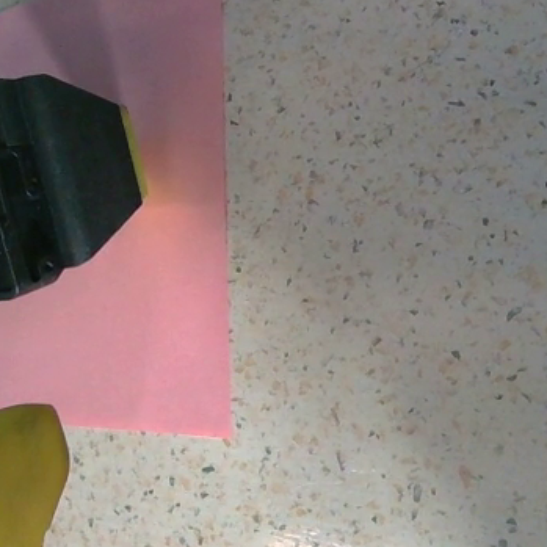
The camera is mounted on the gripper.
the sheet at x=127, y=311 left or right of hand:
Left
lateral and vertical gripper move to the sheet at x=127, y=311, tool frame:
0.09 meters left, then 0.07 meters down
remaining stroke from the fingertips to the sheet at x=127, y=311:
0.13 meters
